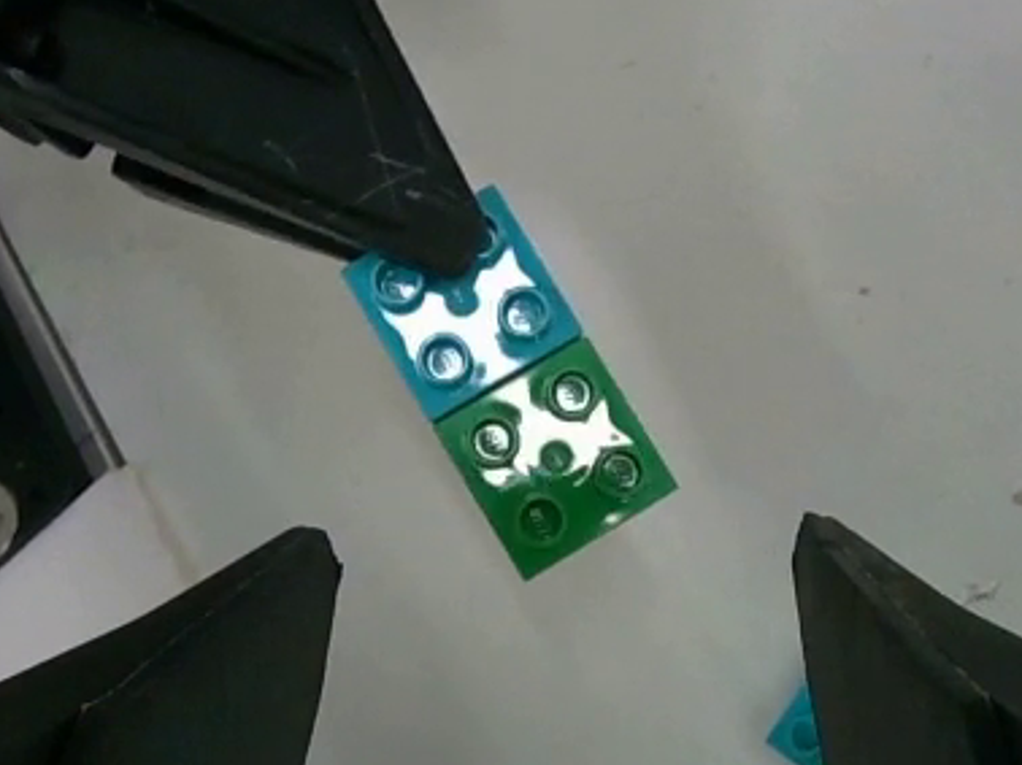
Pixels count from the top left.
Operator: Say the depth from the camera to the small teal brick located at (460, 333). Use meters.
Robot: Depth: 0.183 meters.
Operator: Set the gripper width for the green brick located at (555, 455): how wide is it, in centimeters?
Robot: 3.1 centimeters or so.
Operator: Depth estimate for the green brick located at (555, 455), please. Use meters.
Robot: Depth: 0.181 meters.
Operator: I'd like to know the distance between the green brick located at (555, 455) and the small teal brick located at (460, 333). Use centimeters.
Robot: approx 2.6 centimeters
